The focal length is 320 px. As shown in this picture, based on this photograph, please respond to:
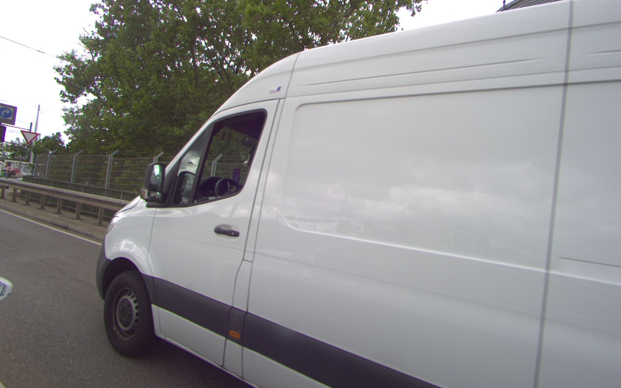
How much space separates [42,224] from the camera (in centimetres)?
905

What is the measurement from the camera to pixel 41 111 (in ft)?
146

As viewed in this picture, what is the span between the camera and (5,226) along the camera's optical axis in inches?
313

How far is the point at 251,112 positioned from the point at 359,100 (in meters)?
0.87

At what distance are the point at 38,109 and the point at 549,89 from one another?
59.1 metres

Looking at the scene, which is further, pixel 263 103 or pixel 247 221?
pixel 263 103

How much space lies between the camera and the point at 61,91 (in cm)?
1906

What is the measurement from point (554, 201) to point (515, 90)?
0.50 m

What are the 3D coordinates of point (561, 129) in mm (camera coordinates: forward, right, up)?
(1289, 1010, 283)

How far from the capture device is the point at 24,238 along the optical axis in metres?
6.87

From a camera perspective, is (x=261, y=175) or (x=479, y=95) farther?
(x=261, y=175)

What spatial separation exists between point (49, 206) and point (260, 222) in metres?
14.2

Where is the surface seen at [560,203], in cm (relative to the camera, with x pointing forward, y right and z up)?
(131, 102, 0)

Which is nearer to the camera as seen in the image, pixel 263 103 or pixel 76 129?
pixel 263 103

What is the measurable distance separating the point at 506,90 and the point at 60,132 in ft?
79.9

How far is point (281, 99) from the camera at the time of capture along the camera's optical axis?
2.21m

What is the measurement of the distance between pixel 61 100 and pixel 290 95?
20.7 metres

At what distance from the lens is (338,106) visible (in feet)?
6.42

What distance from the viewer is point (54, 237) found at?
7.32m

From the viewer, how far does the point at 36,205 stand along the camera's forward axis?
12337mm

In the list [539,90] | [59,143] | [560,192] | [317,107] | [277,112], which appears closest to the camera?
[560,192]

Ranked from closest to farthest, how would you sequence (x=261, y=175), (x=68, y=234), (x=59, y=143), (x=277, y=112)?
(x=277, y=112)
(x=261, y=175)
(x=68, y=234)
(x=59, y=143)

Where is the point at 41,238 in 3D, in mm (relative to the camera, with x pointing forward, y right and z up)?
(7082, -5997, -764)
